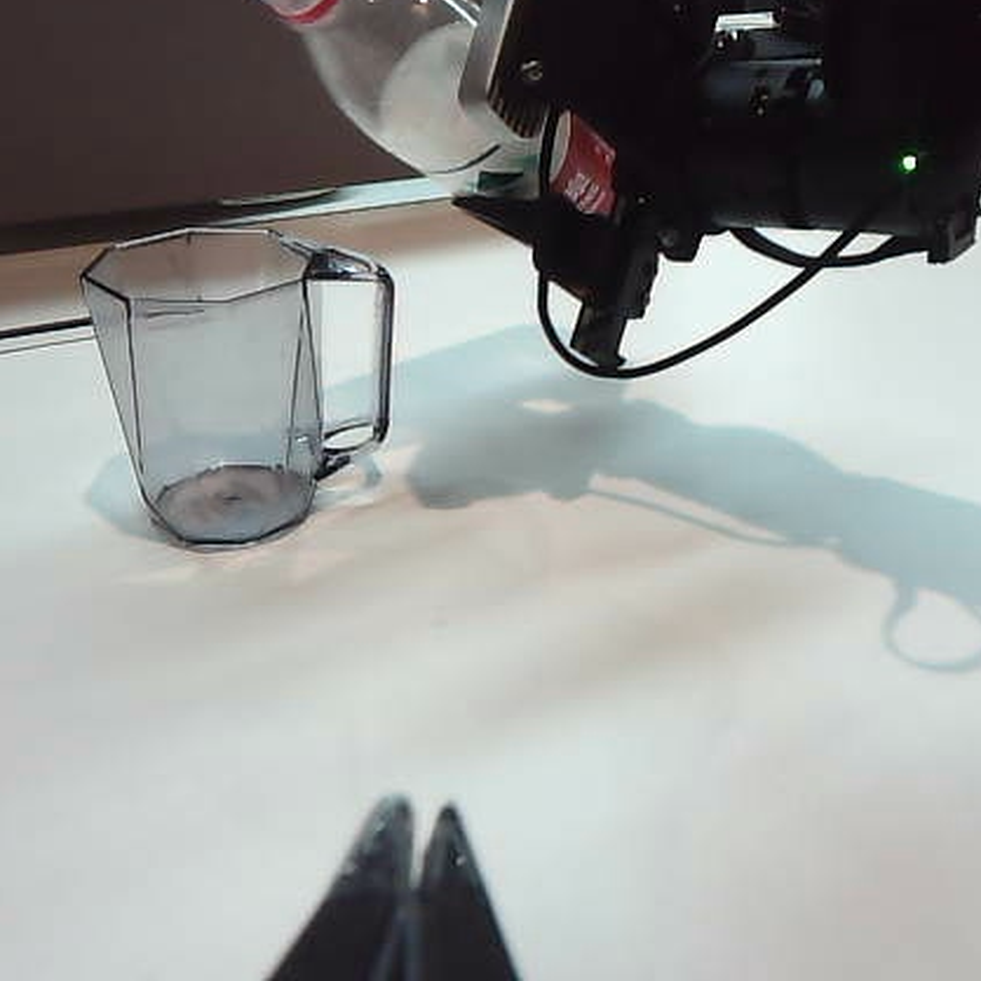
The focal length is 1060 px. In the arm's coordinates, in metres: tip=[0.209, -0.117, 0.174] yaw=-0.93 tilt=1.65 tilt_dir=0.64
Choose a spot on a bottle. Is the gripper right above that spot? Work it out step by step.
Bottle: at (381, 24)
Going straight down, the gripper lands: below the picture
Gap right in the picture ≈ -0.042 m
Gap up in the picture ≈ 0.320 m
Picture right, in the arm's axes = (cos(yaw), sin(yaw)) = (cos(-0.93), sin(-0.93)) = (0.598, -0.802)
Picture up, in the arm's axes = (-sin(yaw), cos(yaw)) = (0.802, 0.598)
Move = gap right × picture right + gap up × picture up = -0.042 × (0.598, -0.802) + 0.320 × (0.802, 0.598) = (0.232, 0.225) m
New position = tip + move = (0.209, -0.117) + (0.232, 0.225) = (0.441, 0.108) m
Distance to move = √(0.232² + 0.225²) = 0.323 m
Lined up (within 0.02 m)? 0.323 ≥ 0.02, so no
